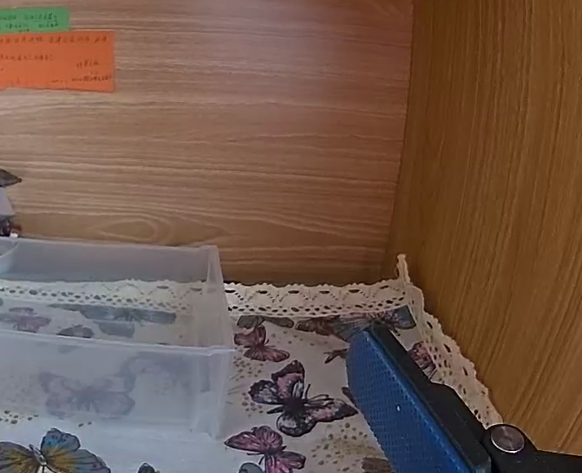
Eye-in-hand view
Prompt: Work out which of point 357,135 and point 512,28 is closer to the camera. Answer in a sentence.
Response: In the comparison between point 357,135 and point 512,28, the closer to the camera is point 512,28.

Prompt: If you measured straight from point 131,287 to point 490,97 with a ruler, what would you get? (Unit: m) Answer in a sentence.
Response: Going straight from point 131,287 to point 490,97 covers 0.37 m.

Prompt: Need to know the nearer one: point 490,97 or point 238,289. Answer in a sentence.
Response: Between point 490,97 and point 238,289, the one more in the foreground is point 490,97.

Prompt: Need depth of point 175,161 from the camera. (Unit: m) Answer in a sentence.
Response: The distance from the camera to point 175,161 is 0.52 m.

Prompt: How far does point 131,287 lie from the point of view of this shot? (Unit: m) Answer in a sentence.
Response: Point 131,287 is at a depth of 0.47 m.

